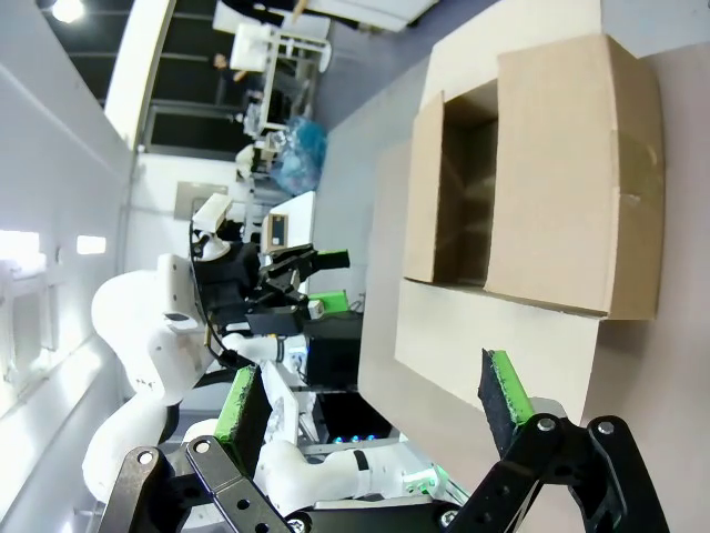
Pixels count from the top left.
Could you work out the distance between point column 352, row 213 and point column 179, row 132? I need it in feet. Just the number.
=> 10.2
What's the range from the camera to point column 575, row 505? I need it in feet. Just the number.
=> 1.2
How much distance separates the camera from point column 73, row 474? I need it in feet. Just the number.
=> 9.0
Roughly how much farther back than point column 352, row 213 is point column 206, row 177? I need it in feet. Just the number.
=> 5.4
